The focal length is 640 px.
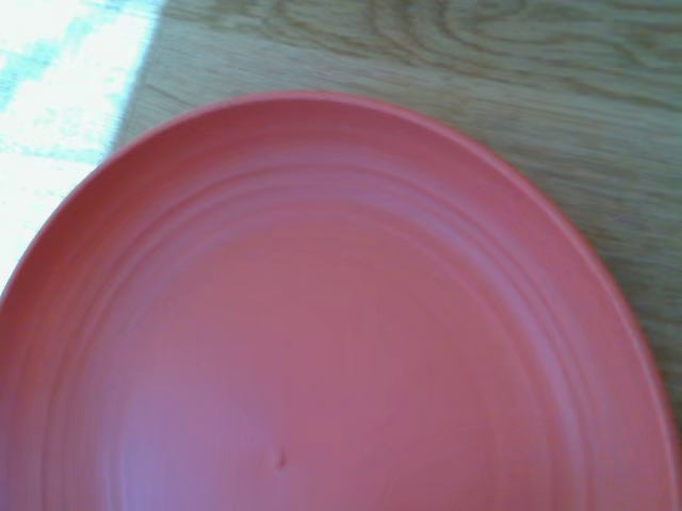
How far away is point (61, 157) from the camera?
0.812 feet

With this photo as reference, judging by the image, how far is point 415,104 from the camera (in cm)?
19.7

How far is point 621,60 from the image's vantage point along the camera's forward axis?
17.8 centimetres

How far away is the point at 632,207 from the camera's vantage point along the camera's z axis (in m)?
0.171

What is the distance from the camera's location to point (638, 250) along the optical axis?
0.553 ft

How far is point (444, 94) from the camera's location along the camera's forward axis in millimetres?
195

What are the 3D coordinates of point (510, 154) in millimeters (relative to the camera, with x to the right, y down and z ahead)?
(46, -30, 184)

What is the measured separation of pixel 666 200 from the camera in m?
0.168

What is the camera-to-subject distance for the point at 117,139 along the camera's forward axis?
0.782 feet

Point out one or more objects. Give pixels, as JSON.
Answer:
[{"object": "plate", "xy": [321, 319]}]

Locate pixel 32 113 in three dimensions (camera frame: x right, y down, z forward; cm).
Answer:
(-12.7, -5.8, 25.8)
